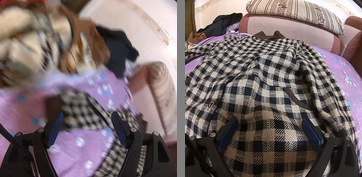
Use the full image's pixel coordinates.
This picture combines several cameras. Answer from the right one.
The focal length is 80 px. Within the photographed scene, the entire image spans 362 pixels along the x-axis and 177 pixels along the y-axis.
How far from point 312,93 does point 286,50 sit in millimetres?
127

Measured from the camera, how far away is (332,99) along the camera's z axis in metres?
0.127

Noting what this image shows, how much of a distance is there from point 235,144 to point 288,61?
188mm

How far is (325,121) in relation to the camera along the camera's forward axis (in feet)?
0.355

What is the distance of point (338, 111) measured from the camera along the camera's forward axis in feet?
0.375

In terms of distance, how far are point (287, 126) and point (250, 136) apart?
0.049 meters

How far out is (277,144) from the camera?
8.0cm

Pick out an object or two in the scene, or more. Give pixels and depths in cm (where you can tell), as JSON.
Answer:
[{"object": "pink headboard", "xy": [284, 31], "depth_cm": 48.3}, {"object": "striped pillow", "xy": [295, 12]}, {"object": "purple flowered sheet", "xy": [352, 76]}, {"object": "brown collar", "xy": [268, 37], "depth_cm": 37.4}, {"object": "dark garment", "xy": [223, 23]}, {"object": "black-and-cream checked coat", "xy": [266, 76], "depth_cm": 17.8}]

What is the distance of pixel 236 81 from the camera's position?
0.137 metres

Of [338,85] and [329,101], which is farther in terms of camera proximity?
[338,85]

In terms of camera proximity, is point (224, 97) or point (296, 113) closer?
point (224, 97)

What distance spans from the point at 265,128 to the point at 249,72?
10.7 centimetres

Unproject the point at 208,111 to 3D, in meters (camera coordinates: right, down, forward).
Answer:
(-0.104, 0.035, 0.100)

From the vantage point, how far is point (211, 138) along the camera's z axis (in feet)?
0.180

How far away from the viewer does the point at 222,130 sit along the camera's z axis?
7.0cm

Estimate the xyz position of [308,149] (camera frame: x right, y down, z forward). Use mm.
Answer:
(46, 76, 78)

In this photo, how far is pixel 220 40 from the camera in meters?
0.404

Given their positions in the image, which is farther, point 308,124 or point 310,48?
point 310,48
